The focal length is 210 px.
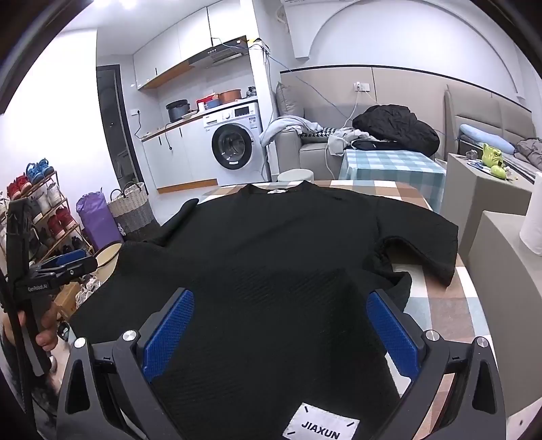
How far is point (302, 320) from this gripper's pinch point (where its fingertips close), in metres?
0.111

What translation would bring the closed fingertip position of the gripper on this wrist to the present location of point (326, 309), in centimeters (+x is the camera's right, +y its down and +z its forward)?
(5.2, 5.4, 9.0)

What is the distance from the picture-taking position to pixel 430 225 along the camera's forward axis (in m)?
0.319

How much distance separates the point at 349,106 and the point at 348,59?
0.726 m

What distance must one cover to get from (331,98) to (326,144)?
90.6 cm

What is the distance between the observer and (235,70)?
2294 mm

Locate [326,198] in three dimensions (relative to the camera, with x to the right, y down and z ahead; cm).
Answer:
(11.2, -7.5, 47.9)

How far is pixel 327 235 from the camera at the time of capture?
13.94 inches

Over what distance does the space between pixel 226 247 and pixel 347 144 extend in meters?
1.768

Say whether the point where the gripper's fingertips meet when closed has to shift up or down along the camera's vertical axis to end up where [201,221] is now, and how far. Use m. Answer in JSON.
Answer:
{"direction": "up", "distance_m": 0.058}

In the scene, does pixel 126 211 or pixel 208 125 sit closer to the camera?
pixel 126 211

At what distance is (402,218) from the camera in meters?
0.345

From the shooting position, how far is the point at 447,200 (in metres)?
0.822

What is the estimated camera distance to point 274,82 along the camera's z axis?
2.131m

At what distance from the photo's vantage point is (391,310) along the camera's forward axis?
0.281ft

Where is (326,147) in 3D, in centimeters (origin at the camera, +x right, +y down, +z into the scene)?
(47.1, -82.9, 192.4)

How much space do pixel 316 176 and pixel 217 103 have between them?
168.2cm

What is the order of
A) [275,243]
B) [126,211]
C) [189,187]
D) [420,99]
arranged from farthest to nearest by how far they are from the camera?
[189,187] > [420,99] > [126,211] > [275,243]

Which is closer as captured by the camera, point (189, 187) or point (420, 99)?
point (420, 99)

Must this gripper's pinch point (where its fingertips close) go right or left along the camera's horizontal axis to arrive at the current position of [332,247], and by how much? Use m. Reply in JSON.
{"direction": "right", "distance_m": 0.084}

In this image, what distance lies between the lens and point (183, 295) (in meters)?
0.103

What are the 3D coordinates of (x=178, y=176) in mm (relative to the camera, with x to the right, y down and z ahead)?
(-1557, -837, 2870)

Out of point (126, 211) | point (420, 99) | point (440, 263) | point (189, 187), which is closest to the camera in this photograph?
point (440, 263)

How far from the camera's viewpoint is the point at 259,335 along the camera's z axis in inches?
8.10

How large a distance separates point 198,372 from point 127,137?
3.787 meters

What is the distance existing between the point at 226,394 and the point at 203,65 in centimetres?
360.2
